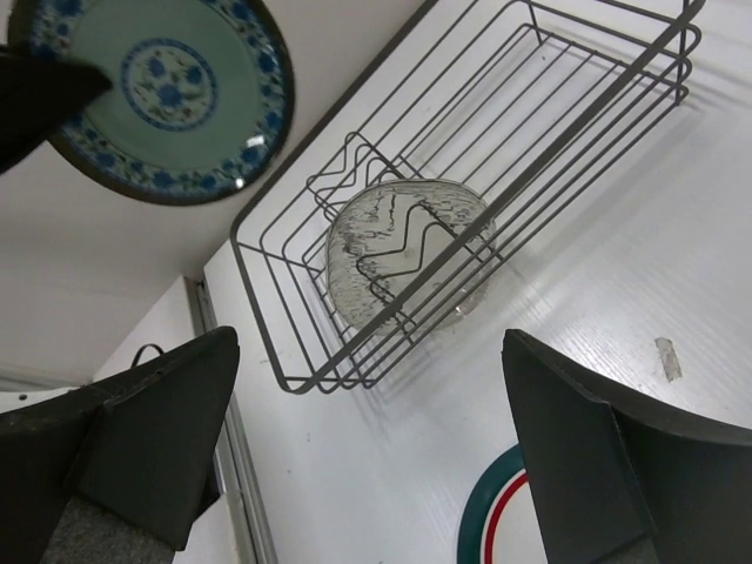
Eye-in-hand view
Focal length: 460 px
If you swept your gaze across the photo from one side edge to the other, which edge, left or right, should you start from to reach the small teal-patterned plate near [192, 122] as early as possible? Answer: left
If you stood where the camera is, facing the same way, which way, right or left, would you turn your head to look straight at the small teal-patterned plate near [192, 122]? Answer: left
